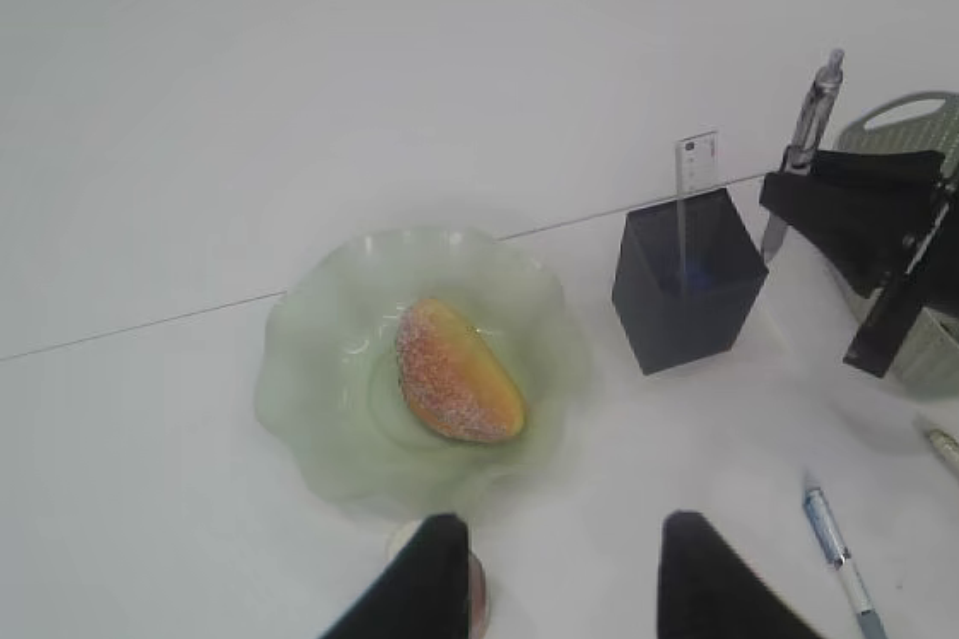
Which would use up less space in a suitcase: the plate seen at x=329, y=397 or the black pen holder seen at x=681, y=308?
The black pen holder.
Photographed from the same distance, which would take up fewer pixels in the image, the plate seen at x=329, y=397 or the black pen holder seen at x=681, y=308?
The black pen holder.
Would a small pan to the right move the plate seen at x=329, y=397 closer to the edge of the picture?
Yes.
